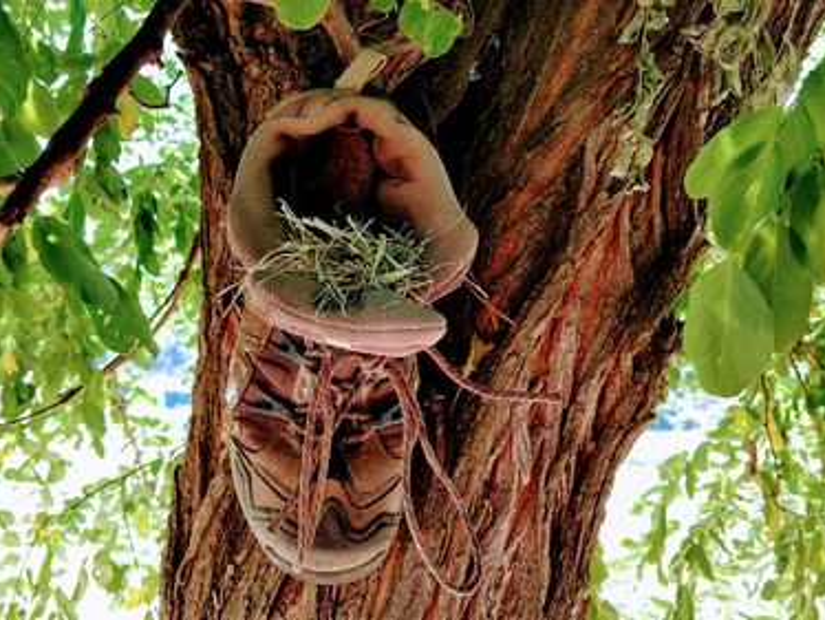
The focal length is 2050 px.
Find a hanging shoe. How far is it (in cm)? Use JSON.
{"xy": [336, 360], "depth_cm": 103.1}
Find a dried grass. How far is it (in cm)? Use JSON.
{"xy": [347, 259], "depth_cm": 100.1}
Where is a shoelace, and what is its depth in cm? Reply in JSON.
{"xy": [413, 433], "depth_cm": 105.9}
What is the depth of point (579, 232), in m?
1.090
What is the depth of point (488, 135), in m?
1.117
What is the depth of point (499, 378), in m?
1.092
